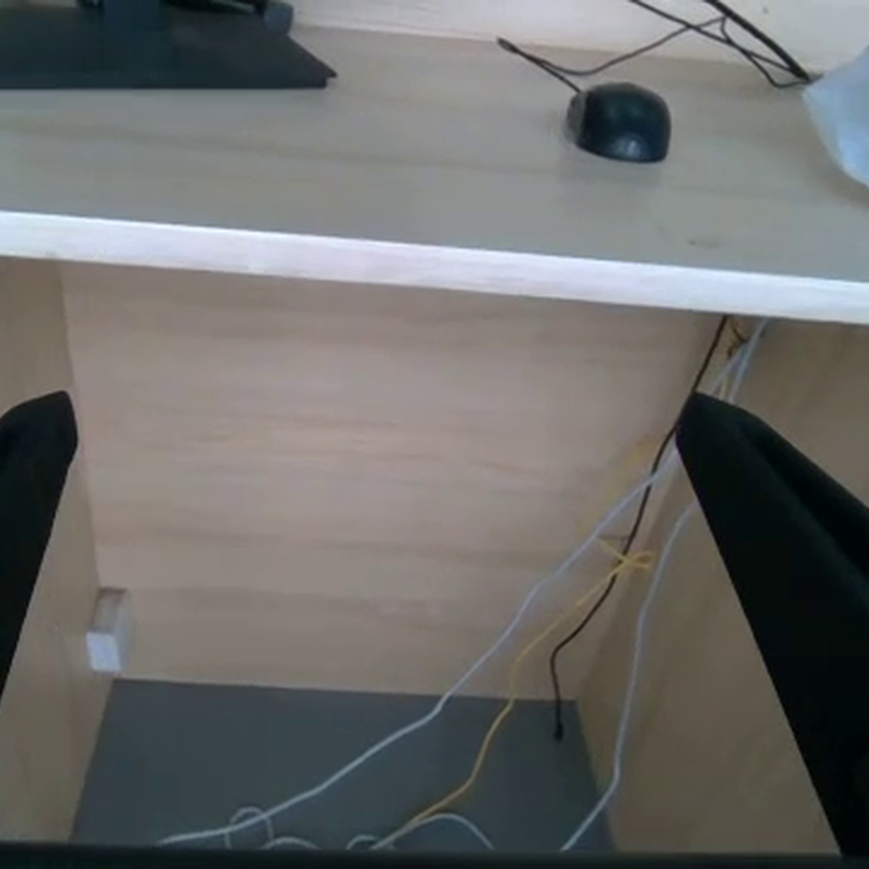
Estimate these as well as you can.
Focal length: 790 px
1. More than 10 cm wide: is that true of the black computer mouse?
No.
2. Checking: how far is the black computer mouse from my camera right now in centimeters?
44.4
